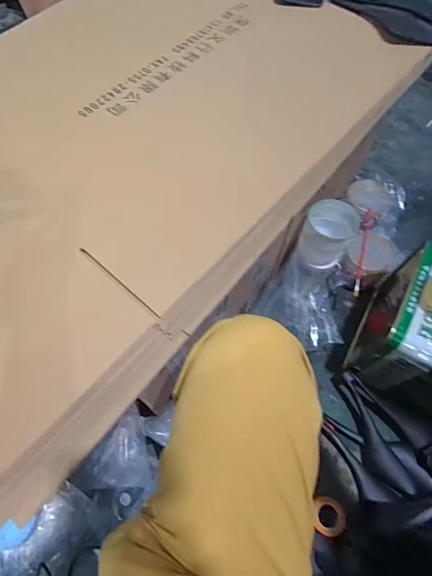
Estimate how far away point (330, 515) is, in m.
0.66
